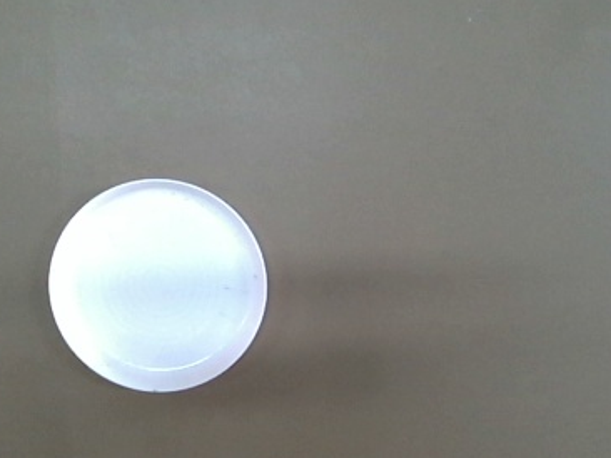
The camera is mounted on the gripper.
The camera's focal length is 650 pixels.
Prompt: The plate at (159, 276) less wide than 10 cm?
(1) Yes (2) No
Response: 2

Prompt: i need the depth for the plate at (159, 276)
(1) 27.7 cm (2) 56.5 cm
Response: 2

